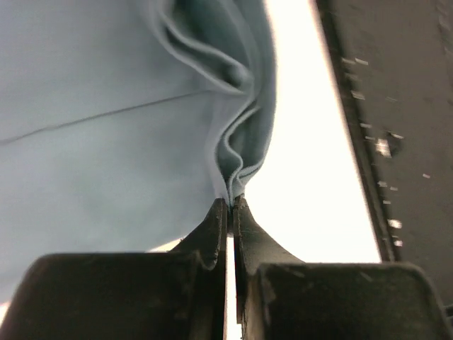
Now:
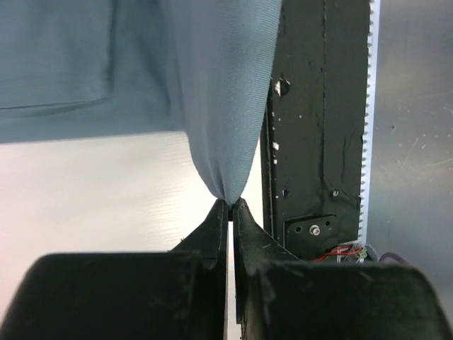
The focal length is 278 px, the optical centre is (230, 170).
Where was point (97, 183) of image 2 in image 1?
hidden
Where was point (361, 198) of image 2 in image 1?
out of view
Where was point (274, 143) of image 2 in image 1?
[392, 219]
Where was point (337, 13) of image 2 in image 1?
out of view
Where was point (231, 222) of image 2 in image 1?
moved
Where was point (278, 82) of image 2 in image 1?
[382, 141]
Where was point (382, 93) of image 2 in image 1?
out of view
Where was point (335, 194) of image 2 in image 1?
out of view
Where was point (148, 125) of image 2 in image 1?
hidden
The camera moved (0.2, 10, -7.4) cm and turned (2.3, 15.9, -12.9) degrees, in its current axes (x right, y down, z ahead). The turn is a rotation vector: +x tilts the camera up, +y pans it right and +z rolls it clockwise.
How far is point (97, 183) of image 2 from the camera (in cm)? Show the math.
Match in image 1: hidden, so can't triangulate
Depth ≈ 28.8 cm
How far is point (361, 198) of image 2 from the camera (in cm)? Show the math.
Match in image 1: out of view, so can't triangulate
Depth ≈ 35.6 cm
